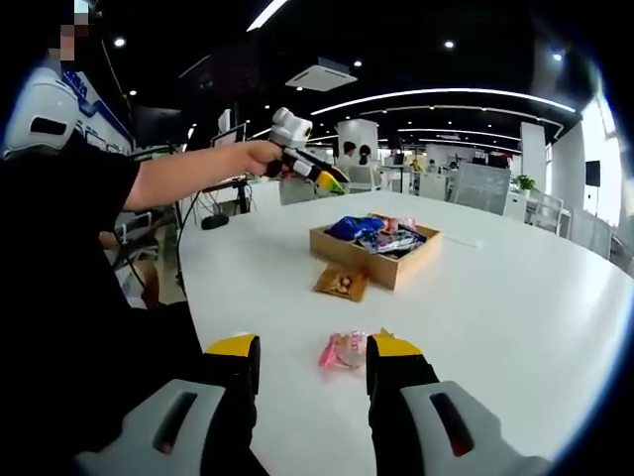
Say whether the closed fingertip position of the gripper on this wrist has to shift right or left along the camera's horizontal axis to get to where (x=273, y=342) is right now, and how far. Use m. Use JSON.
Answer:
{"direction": "left", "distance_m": 0.054}

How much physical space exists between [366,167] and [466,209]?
7.632ft

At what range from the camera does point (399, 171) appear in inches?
130.79

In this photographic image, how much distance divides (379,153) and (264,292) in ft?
19.553

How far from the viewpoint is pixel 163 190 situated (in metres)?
0.307

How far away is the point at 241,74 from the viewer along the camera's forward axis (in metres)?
0.646

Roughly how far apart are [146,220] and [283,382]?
116.77 inches

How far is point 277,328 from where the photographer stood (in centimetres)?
22.5

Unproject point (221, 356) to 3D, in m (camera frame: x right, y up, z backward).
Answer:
(-0.041, -0.051, -0.077)

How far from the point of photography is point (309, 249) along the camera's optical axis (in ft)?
1.444

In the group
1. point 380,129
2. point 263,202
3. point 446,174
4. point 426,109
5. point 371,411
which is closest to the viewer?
point 371,411

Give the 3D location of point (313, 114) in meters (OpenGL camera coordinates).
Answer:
(-0.005, 3.291, -4.681)

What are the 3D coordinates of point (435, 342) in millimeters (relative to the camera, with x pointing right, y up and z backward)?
(134, -111, -181)

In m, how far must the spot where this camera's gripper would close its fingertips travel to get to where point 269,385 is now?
0.093

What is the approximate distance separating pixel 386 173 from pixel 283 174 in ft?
11.292

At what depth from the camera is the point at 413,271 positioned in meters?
0.319

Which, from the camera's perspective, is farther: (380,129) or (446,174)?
(380,129)

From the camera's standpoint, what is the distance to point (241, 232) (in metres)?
0.565

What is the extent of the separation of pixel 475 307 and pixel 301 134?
1.371 feet

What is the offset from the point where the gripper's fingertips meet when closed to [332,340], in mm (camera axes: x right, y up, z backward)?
(7, -43, -63)

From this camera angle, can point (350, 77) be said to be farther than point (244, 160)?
Yes

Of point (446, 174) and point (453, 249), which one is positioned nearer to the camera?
point (453, 249)

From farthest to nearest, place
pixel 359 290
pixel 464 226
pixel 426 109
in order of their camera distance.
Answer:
pixel 426 109 → pixel 464 226 → pixel 359 290

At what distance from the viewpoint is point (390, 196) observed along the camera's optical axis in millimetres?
1072

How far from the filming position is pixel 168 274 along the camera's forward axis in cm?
178.0

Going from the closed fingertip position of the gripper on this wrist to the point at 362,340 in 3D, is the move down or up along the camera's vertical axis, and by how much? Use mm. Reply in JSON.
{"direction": "down", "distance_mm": 35}

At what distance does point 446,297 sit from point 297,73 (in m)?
3.628
